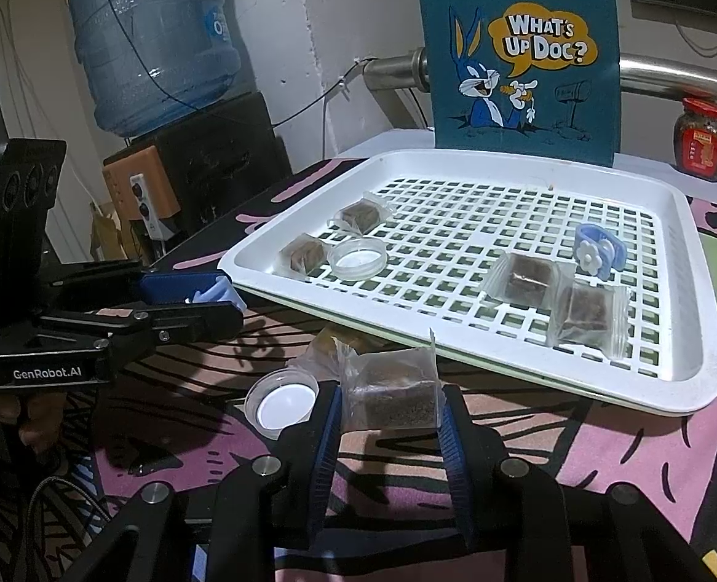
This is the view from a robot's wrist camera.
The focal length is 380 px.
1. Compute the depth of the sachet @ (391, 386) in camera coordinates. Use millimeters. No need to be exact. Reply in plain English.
Around 119 mm.
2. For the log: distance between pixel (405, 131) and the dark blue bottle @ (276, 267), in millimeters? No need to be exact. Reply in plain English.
I can't answer that: there isn't a dark blue bottle in the photo.
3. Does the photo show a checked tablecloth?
No
